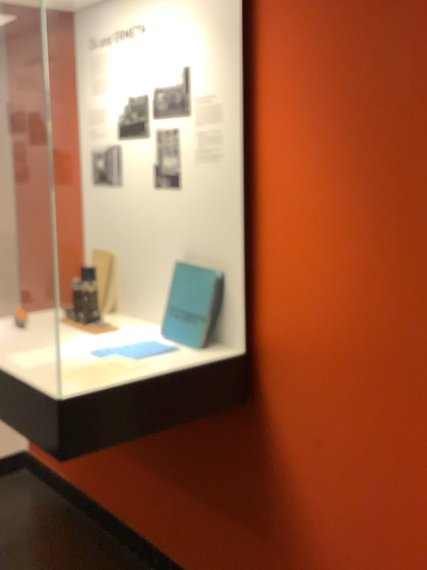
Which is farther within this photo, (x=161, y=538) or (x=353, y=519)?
(x=161, y=538)

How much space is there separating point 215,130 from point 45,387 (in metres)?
0.84

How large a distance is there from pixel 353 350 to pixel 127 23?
131 centimetres

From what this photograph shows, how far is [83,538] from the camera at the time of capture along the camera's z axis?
2.68 m

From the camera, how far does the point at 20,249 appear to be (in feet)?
10.3

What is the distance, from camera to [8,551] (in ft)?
8.57

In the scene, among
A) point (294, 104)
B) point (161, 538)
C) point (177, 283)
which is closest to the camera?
point (294, 104)

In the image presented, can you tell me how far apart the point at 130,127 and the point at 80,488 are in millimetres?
1512

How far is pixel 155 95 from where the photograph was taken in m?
2.12

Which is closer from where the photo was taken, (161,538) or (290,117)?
(290,117)

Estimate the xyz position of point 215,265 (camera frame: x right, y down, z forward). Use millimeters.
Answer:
(5, -58, 1982)

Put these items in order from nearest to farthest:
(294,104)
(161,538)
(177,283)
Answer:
(294,104) → (177,283) → (161,538)

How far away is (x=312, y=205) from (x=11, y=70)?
72.5 inches

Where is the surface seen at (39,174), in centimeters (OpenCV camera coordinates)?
(-76, -48, 292)

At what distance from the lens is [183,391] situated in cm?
181

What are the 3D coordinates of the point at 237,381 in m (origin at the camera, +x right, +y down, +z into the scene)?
(0.07, 0.27, 1.93)

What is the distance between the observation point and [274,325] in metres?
1.85

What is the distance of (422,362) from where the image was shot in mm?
1510

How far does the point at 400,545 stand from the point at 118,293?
1272 millimetres

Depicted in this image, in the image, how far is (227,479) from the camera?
210cm

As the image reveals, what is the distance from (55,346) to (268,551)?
0.84 m

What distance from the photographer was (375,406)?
5.35 feet
